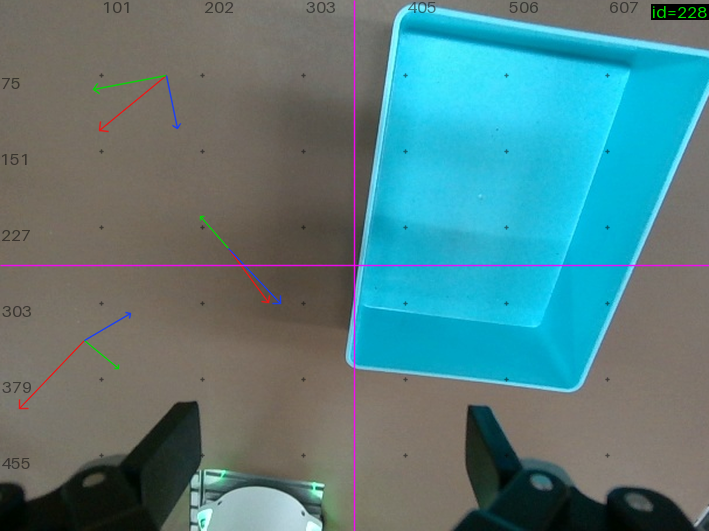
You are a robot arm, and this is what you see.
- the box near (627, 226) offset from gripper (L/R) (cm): 24.8 to the right
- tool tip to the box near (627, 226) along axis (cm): 24.6
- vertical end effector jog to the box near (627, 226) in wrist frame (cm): 5.5 up
